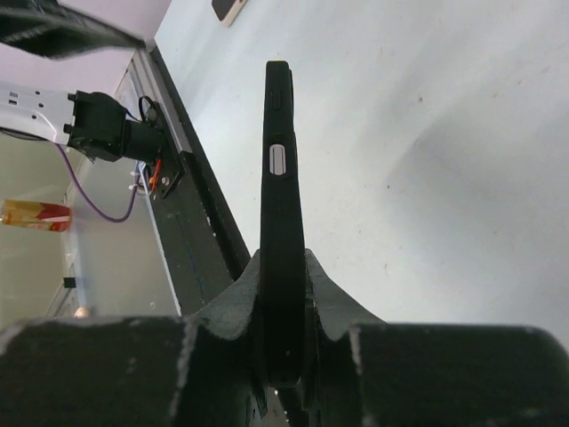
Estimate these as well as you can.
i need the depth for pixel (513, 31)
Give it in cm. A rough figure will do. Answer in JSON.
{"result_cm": 25}
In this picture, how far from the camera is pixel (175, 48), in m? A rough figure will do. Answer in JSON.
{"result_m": 0.63}
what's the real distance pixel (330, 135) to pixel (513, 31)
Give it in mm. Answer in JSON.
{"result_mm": 168}
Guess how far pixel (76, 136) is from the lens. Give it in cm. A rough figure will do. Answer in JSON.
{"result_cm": 48}
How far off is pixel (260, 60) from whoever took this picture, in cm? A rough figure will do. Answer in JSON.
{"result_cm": 45}
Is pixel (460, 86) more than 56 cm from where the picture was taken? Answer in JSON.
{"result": false}
